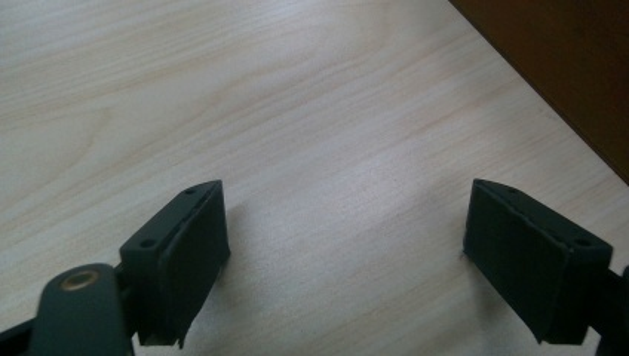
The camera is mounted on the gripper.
Q: Find out if pixel (34, 52) is farther than 0.3 m from the camera
True or false?
A: False
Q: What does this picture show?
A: Two black gripper jaws are held apart over a bare, pale wood-grain surface, with a dark brown area in the top right corner.
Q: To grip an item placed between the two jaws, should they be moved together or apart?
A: Together
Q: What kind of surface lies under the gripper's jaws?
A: A pale wood-grain surface
Q: How far is the table at (297, 111) from me, looking through this camera, in metres? Digits only.
A: 0.13
